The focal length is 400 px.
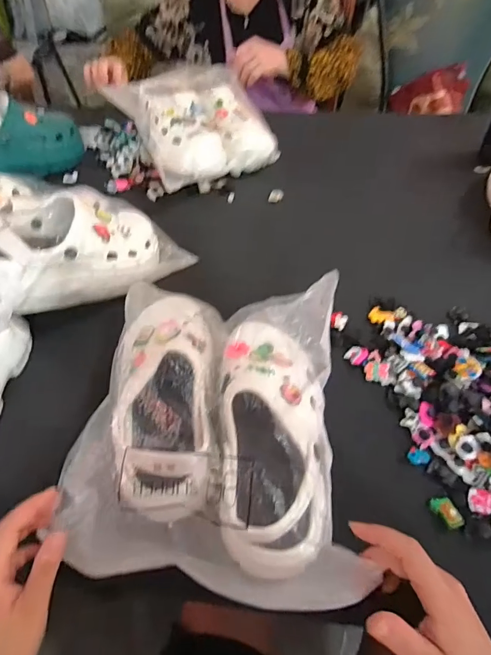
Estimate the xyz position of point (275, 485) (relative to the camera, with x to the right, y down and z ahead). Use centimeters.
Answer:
(2.4, 12.3, 31.4)

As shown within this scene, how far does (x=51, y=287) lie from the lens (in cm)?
48.7

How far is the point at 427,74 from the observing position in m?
1.236

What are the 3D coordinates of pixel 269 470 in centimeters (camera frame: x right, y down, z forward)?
(1.9, 11.4, 31.8)

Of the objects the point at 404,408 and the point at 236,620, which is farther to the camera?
the point at 236,620

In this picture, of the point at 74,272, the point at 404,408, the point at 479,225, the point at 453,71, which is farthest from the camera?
the point at 453,71

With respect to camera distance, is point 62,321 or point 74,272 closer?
point 74,272

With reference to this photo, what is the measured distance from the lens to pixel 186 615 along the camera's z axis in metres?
0.608

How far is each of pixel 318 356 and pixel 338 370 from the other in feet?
0.236

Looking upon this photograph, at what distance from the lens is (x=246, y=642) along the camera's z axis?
1.922ft

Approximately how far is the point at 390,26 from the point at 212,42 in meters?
0.584

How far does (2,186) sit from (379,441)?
2.324 feet

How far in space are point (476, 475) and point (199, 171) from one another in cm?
62.6

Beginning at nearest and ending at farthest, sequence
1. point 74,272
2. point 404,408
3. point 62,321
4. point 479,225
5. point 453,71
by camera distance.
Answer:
point 404,408, point 74,272, point 62,321, point 479,225, point 453,71

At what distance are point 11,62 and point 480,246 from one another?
1274 mm

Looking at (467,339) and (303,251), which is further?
(303,251)

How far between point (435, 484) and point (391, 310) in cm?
23.0

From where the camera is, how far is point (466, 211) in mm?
693

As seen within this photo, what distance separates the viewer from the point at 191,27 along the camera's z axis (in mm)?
1061

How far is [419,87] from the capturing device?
127.3 centimetres

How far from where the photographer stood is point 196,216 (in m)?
0.727

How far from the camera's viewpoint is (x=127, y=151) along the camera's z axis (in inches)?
33.19

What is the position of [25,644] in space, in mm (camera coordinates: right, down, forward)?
(-168, 241, 306)
